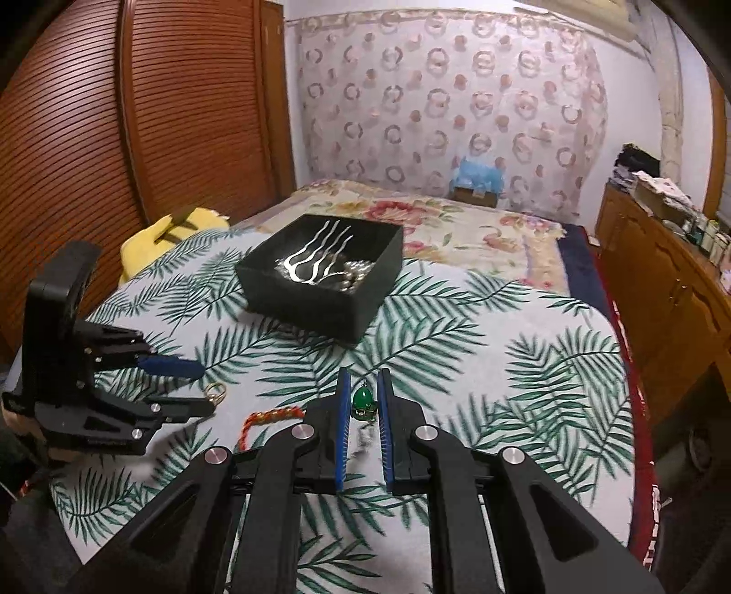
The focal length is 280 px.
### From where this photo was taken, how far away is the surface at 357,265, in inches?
11.3

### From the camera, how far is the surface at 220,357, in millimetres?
232

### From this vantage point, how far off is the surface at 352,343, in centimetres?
23.8

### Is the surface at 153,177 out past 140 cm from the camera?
No

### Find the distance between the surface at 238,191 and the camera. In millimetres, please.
1111

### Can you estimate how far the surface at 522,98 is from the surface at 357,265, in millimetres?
1959

